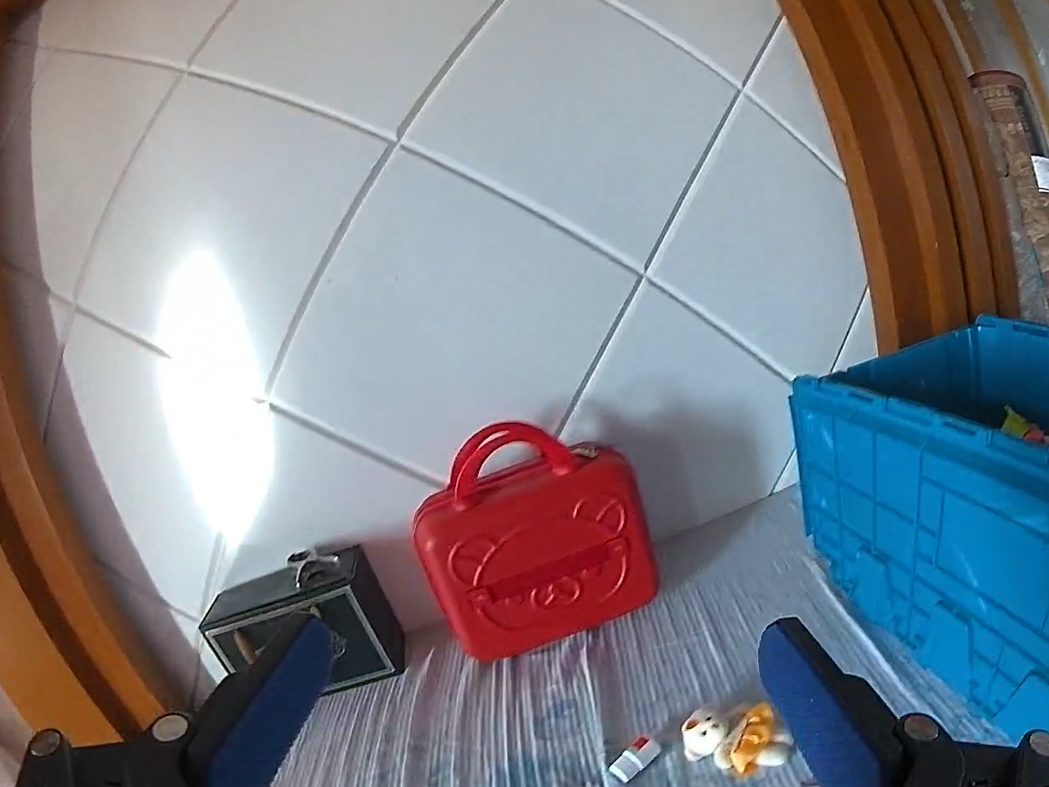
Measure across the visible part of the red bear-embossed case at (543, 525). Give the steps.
Physical size ≈ 28.4 cm
Endpoints: (422, 570), (638, 490)
Size in the image = sqrt((638 - 422)^2 + (570 - 490)^2) = 230 px
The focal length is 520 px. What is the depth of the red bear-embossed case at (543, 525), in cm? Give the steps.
Depth = focal length * physical size / size in the image = 520 * 28.4 / 230 = 64.2 cm
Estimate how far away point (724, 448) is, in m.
0.840
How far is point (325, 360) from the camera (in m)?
0.673
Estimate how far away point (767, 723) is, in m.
0.426
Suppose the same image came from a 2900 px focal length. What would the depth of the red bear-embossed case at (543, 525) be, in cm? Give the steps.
Depth = focal length * physical size / size in the image = 2900 * 28.4 / 230 = 358.1 cm
